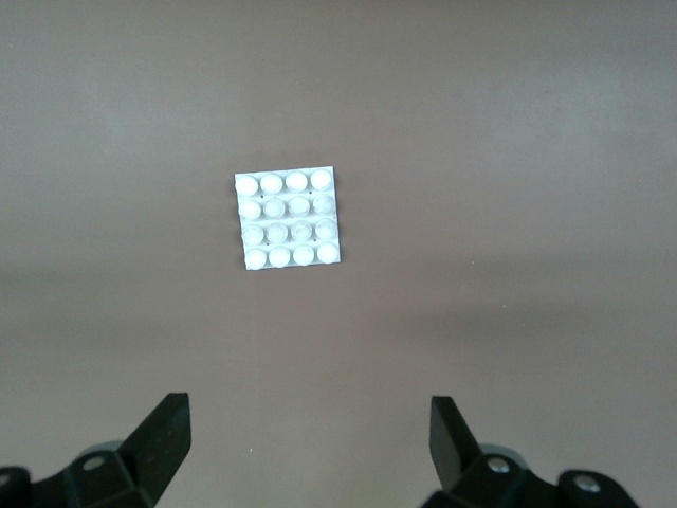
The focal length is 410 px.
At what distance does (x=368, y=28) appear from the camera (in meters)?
0.499

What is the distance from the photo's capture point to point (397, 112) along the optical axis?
521 mm

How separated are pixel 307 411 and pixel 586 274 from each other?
1.452 feet

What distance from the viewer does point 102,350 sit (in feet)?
1.869

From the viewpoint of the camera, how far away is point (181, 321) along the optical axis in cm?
56.5

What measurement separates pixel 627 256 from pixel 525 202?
0.558 feet

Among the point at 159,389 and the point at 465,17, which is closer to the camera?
the point at 465,17

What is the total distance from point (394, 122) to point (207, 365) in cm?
41.9

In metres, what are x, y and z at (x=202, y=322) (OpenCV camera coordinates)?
(-0.192, 0.092, 0.566)

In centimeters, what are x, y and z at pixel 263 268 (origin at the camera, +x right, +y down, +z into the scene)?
(-10.4, 1.7, 55.4)

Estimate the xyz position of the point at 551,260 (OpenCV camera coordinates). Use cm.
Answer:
(29.1, 0.7, 56.4)

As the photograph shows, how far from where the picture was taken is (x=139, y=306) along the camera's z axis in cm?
55.9

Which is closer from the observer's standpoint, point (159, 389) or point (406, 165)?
point (406, 165)

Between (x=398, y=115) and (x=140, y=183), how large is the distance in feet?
1.128

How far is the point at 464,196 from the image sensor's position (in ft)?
1.783

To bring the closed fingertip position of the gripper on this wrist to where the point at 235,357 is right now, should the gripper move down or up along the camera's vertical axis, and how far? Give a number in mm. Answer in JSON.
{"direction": "down", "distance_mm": 84}

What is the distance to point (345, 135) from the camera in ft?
1.724

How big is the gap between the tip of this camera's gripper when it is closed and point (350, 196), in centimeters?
40.2

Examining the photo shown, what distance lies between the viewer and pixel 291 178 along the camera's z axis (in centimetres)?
51.8

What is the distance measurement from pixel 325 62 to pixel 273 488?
2.009ft

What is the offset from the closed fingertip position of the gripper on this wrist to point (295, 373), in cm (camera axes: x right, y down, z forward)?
(-5.4, 10.8, 42.1)

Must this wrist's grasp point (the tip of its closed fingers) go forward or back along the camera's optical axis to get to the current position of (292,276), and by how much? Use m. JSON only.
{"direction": "forward", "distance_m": 0.395}

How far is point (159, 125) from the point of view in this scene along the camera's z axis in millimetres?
514

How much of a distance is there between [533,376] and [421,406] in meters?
0.170
